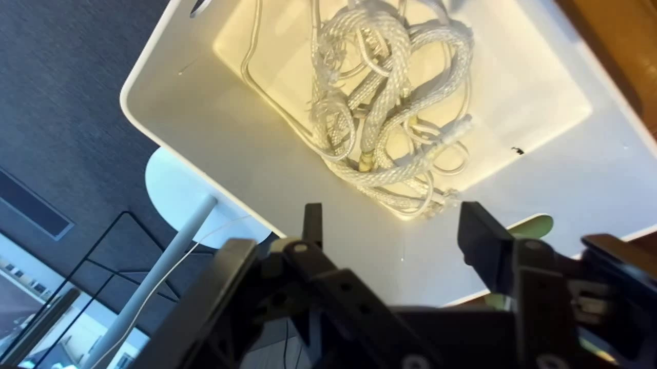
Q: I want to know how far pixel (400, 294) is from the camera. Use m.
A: Looks like 0.453 metres.
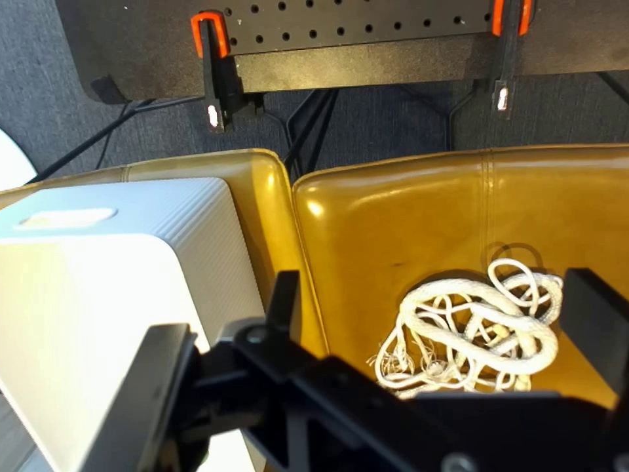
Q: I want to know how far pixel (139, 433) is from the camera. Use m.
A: Looks like 0.085 metres.
